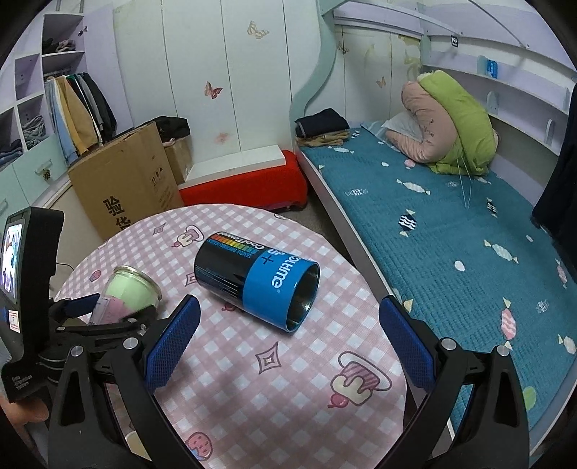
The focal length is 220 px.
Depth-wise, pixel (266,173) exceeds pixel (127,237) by 35.7 in.
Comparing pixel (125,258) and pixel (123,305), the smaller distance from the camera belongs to pixel (123,305).
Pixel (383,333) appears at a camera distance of 7.1 in.
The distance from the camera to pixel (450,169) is 36.2 in.
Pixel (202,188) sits 47.8 in from the camera.
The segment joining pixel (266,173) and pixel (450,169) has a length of 41.1 in.
